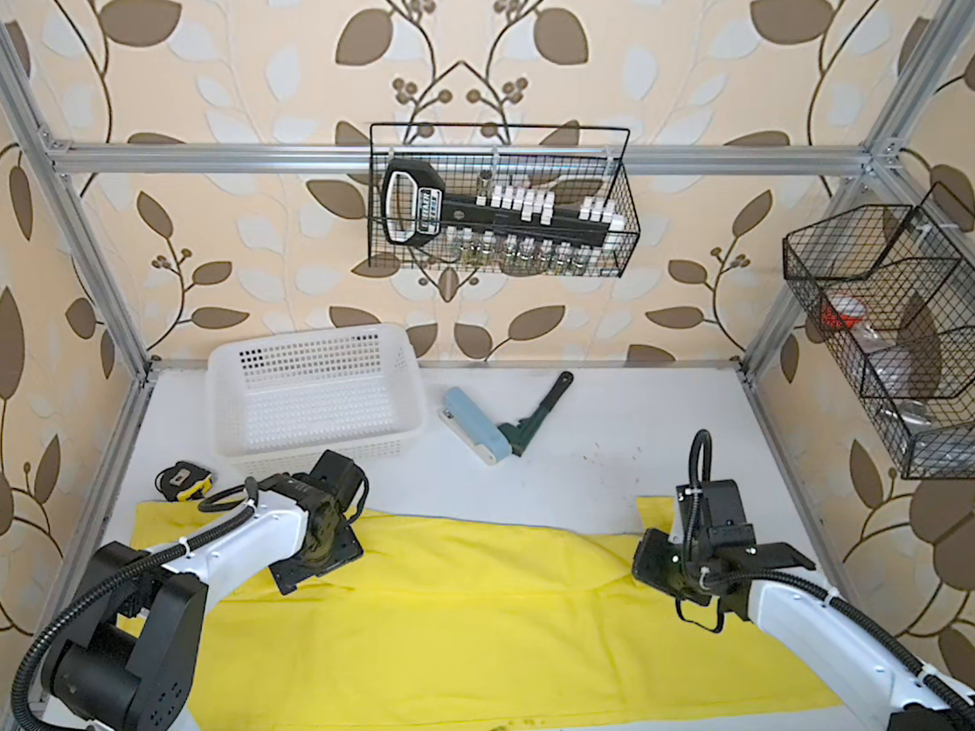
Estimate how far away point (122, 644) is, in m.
0.488
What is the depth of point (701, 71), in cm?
85.6
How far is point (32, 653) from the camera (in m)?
0.418
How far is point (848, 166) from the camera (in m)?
0.933
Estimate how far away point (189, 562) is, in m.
0.510
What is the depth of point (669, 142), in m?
0.925
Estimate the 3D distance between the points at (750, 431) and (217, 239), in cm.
98.0
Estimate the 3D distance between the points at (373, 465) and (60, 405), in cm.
50.4
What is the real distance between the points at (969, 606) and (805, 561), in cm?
38.2
